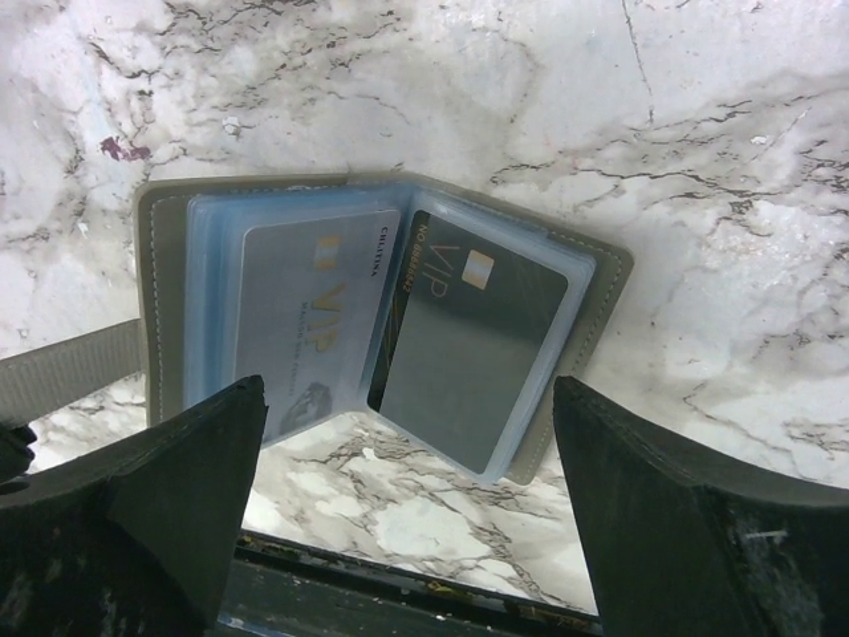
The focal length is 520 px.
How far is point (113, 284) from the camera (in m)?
0.243
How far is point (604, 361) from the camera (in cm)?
18.1
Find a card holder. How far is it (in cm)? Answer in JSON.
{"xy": [173, 209], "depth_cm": 12.7}
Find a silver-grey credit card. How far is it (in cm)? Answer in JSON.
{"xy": [313, 275], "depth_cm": 15.6}
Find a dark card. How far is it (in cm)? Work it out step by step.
Pixel: (475, 305)
Edge pixels: (390, 313), (527, 376)
Span in the image = √((527 - 390)² + (376 - 313)²) = 151 px
True span ≈ 5.3 cm
Depth = focal length × true span / span in the image = 520 × 5.3 / 151 = 18.3 cm
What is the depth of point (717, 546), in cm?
6.5
